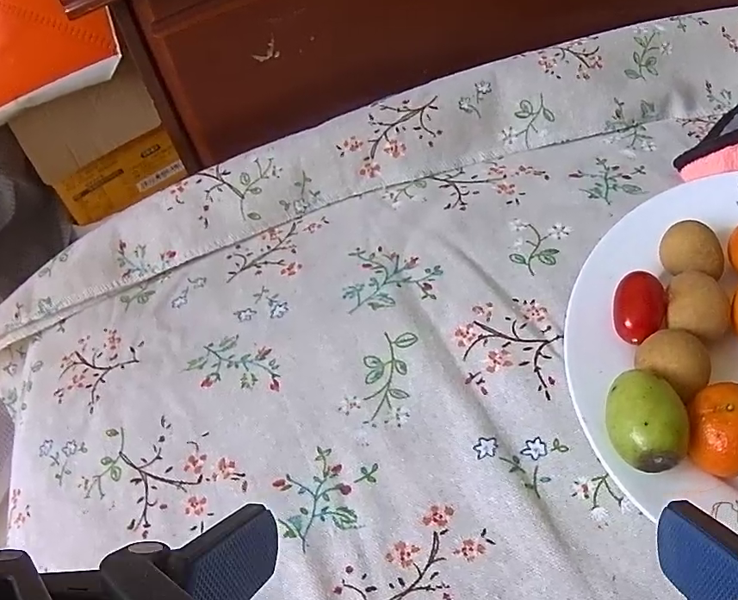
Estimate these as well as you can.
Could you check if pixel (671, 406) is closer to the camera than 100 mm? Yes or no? No
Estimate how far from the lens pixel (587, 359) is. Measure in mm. Roughly 236 mm.
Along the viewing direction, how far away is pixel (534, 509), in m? 0.214 m from the camera.
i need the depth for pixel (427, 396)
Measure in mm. 261 mm from the camera.
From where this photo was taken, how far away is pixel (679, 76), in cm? That's 36.7 cm.
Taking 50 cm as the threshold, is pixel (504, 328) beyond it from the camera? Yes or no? No
